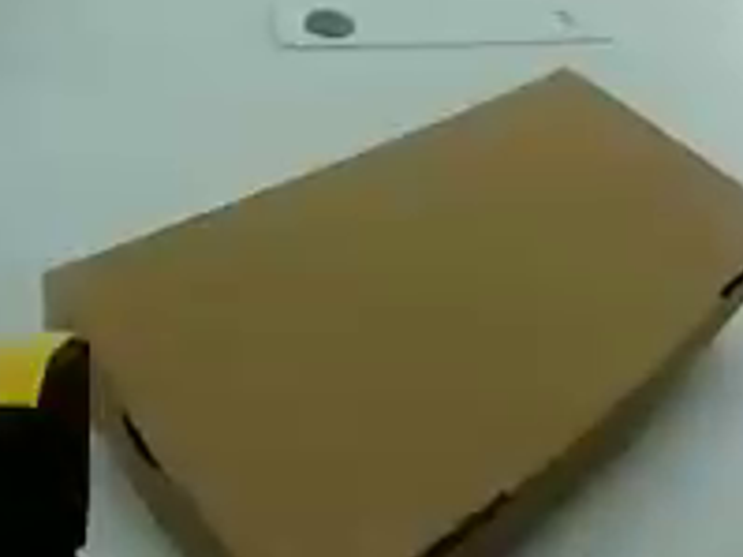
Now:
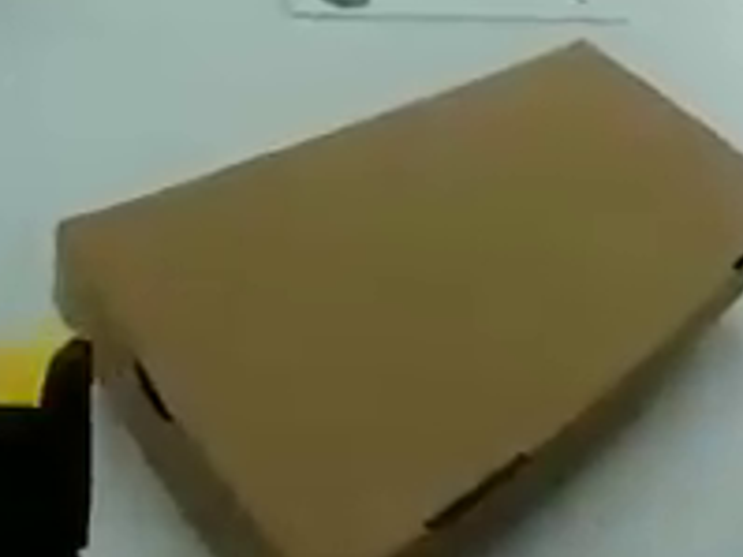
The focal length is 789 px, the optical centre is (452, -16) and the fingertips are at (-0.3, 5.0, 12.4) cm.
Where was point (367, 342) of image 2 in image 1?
[351, 382]
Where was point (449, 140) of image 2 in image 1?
[434, 173]
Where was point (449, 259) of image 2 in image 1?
[432, 297]
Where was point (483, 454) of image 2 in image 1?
[468, 492]
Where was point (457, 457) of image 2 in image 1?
[442, 495]
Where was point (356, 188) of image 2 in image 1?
[338, 227]
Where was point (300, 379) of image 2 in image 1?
[284, 421]
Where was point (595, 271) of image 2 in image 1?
[579, 302]
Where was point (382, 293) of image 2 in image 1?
[365, 333]
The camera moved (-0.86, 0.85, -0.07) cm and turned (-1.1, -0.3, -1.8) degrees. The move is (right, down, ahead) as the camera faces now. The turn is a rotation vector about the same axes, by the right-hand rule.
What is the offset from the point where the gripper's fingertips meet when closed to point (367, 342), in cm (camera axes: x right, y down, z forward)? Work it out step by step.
In image 1: (351, 382)
Lens distortion: too large to triangulate
Estimated depth: about 23.7 cm
Right of the camera: about -2.8 cm
Down from the camera: about 11.6 cm
Offset = (right, down, depth) - fingertips = (-2.8, 11.6, 23.7) - (-0.3, 5.0, 12.4) = (-2.5, 6.6, 11.3) cm
Would closing now pinch that exact spot? no
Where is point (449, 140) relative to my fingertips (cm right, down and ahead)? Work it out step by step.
In image 1: (434, 173)
Lens distortion: too large to triangulate
Estimated depth: about 34.2 cm
Right of the camera = (x - centre x) * depth / focal length = (449 - 452) * 34.2 / 789 = -0.1 cm
Down from the camera = (y - centre y) * depth / focal length = (140 - (-16)) * 34.2 / 789 = 6.8 cm
Offset = (right, down, depth) - fingertips = (-0.1, 6.8, 34.2) - (-0.3, 5.0, 12.4) = (0.2, 1.8, 21.8) cm
Would closing now pinch that exact spot? no
